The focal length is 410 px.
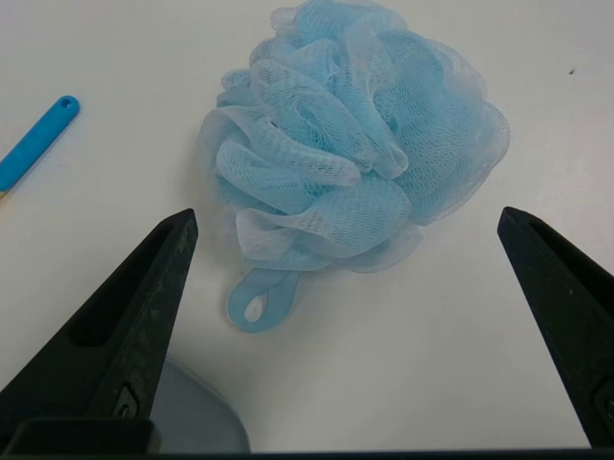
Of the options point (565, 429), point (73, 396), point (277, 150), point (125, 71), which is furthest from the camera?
point (125, 71)

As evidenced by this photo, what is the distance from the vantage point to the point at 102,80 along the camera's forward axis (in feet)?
0.92

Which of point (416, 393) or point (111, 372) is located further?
point (416, 393)

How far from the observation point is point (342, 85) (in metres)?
0.16

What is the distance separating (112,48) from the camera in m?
0.28

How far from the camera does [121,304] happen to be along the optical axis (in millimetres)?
87

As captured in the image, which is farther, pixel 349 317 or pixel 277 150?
pixel 349 317

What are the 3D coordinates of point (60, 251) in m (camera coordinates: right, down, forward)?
(-0.167, 0.014, 0.281)

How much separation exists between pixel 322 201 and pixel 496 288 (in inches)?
5.81

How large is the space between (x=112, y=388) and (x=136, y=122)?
9.53 inches

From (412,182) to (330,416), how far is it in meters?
0.17

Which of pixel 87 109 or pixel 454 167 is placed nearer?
pixel 454 167

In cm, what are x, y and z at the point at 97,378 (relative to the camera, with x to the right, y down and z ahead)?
(-3.4, 2.4, 6.8)

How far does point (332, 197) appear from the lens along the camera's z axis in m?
0.16

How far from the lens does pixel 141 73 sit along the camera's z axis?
277 millimetres

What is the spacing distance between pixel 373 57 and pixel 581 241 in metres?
0.18

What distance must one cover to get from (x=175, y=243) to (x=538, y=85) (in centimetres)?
24.4

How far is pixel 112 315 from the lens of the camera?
8.4 centimetres

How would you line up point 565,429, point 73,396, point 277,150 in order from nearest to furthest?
point 73,396 → point 277,150 → point 565,429

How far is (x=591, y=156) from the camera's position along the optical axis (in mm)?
243

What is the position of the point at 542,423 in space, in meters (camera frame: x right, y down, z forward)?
(0.142, 0.116, 0.242)

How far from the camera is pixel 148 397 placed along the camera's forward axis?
0.280ft

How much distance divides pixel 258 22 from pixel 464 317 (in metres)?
0.23
